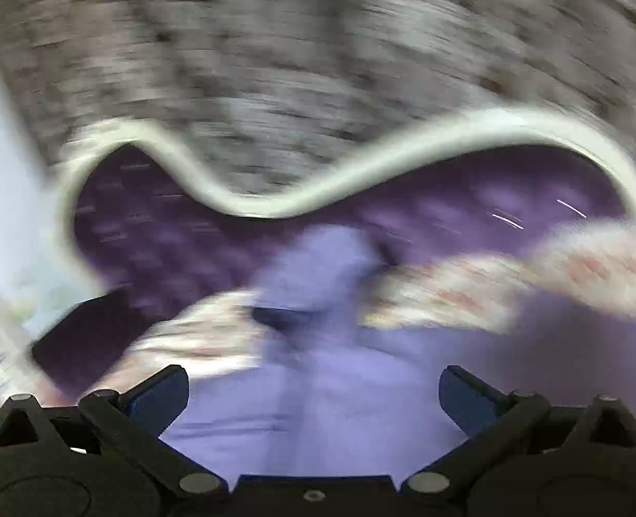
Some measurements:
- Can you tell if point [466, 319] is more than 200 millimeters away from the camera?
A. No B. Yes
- B
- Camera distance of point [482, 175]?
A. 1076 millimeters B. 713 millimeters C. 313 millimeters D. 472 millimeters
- D
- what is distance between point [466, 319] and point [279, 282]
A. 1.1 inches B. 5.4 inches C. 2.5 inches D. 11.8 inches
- D
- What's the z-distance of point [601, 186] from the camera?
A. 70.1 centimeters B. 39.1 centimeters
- B
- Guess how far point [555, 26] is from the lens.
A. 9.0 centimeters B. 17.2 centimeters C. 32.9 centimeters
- C
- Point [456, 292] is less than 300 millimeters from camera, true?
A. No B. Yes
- A
